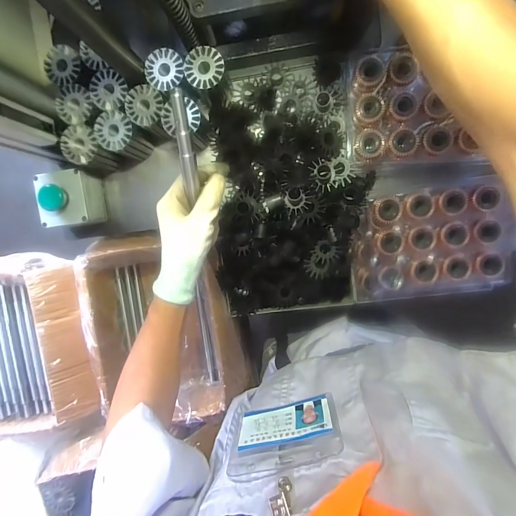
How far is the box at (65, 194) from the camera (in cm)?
52.4
